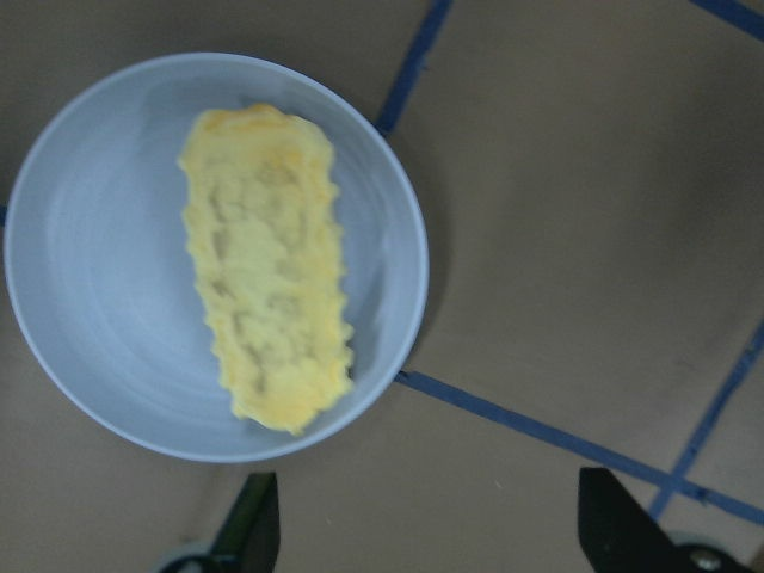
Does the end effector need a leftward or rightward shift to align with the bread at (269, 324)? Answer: Left.
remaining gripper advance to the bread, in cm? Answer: Approximately 9.3 centimeters.
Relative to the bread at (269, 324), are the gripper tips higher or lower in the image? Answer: Lower.
